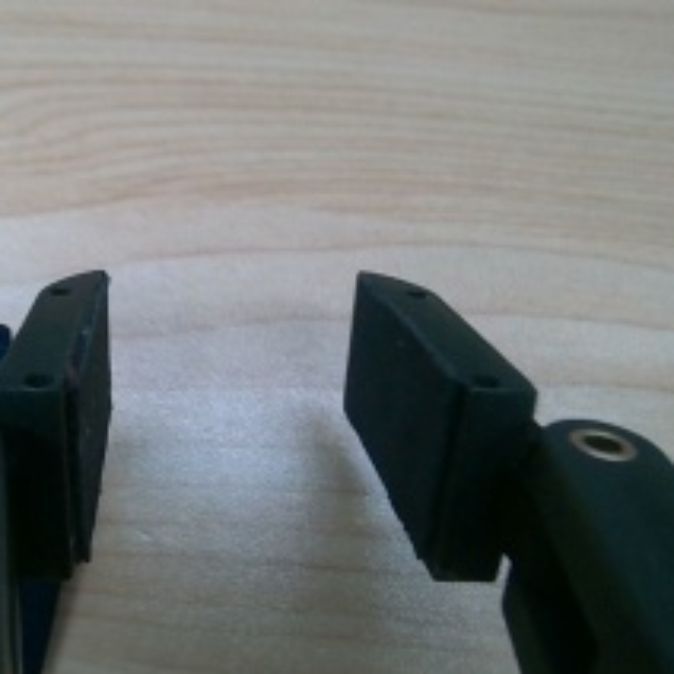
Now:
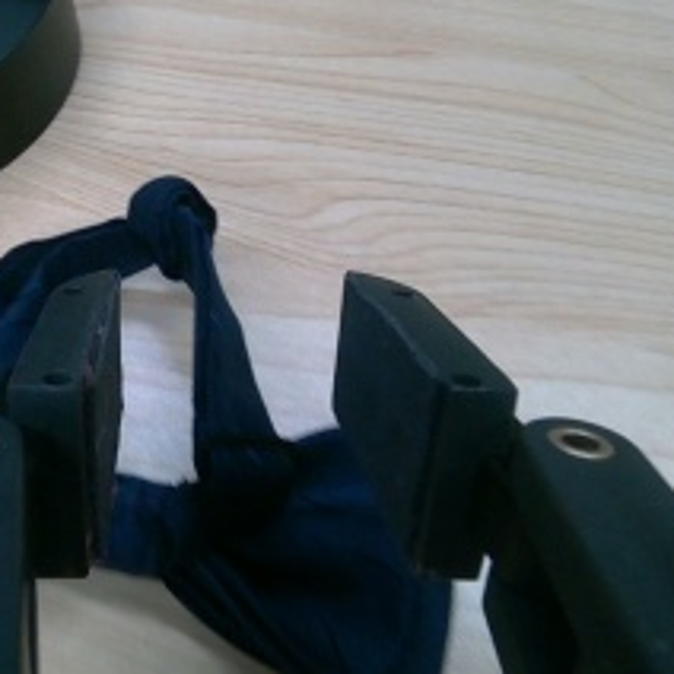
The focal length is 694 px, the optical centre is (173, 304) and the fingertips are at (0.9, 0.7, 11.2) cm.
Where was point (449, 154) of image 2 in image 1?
[123, 30]
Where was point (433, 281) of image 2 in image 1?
[93, 165]
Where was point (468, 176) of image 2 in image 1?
[141, 51]
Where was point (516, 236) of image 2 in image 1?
[187, 109]
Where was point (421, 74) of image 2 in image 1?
out of view
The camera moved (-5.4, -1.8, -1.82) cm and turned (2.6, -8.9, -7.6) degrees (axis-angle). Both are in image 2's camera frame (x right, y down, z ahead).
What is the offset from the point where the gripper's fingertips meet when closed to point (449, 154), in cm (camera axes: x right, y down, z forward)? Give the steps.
Match in image 1: (123, 30)
Lens distortion: small
Corrected for the turn = (123, 30) rotated by (-2.6, 8.9, 7.6) degrees = (265, 68)
Parallax in x = 265 - 449 = -184 px
Pixels from centre = 265 - 173 = 92 px
Depth = (focal length · move right - pixels from centre · move ahead) / parallax = (694 · (-5.4) - 92 · (-1.82)) / (-184) = (-3747.6 - (-167.44)) / (-184) = -3580.16 / (-184) = 19.5 cm
Right of the camera = (x - centre x) · depth / focal length = (449 - 173) · 19.5 / 694 = 7.8 cm
Down from the camera = (y - centre y) · depth / focal length = (154 - 304) · 19.5 / 694 = -4.2 cm
From the fingertips = (right, down, depth) - fingertips = (7.8, -4.2, 19.5) - (0.9, 0.7, 11.2) = (6.9, -4.9, 8.3) cm
Between the fingers? no
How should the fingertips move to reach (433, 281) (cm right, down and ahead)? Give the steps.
Match in image 1: (93, 165)
Lens distortion: small
Corrected for the turn = (93, 165) rotated by (-2.6, 8.9, 7.6) degrees = (218, 196)
Parallax in x = 218 - 433 = -215 px
Pixels from centre = 218 - 173 = 45 px
Depth = (focal length · move right - pixels from centre · move ahead) / parallax = (694 · (-5.4) - 45 · (-1.82)) / (-215) = (-3747.6 - (-81.9)) / (-215) = -3665.7 / (-215) = 17.0 cm
Right of the camera = (x - centre x) · depth / focal length = (433 - 173) · 17.0 / 694 = 6.4 cm
Down from the camera = (y - centre y) · depth / focal length = (281 - 304) · 17.0 / 694 = -0.6 cm
From the fingertips = (right, down, depth) - fingertips = (6.4, -0.6, 17.0) - (0.9, 0.7, 11.2) = (5.5, -1.3, 5.8) cm
Between the fingers? no
